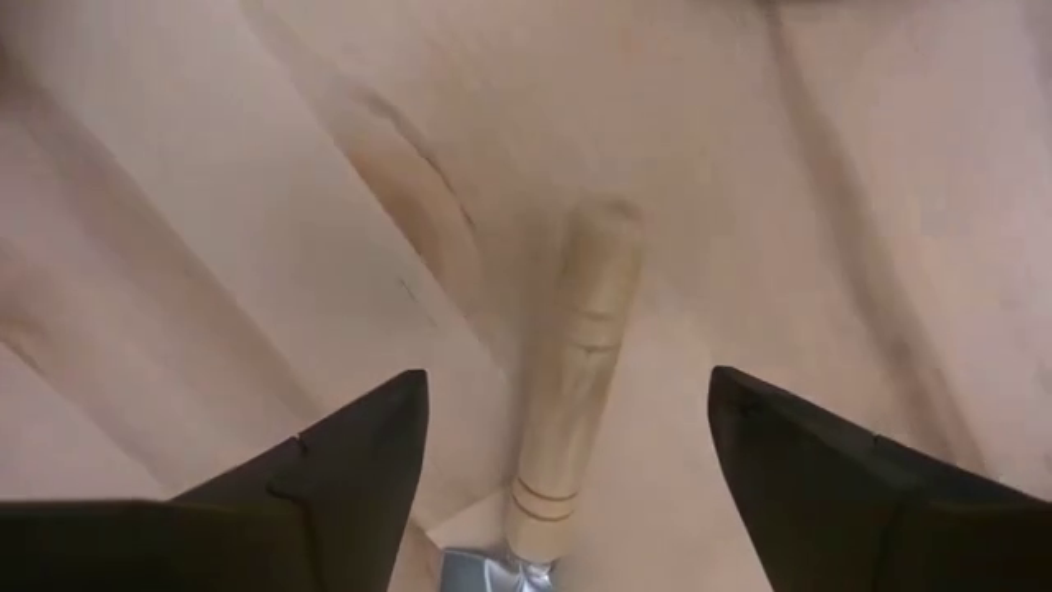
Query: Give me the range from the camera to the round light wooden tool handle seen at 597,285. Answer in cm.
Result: 12 cm
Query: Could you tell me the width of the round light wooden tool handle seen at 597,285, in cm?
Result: 2 cm
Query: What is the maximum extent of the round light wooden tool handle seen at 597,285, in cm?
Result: 10 cm
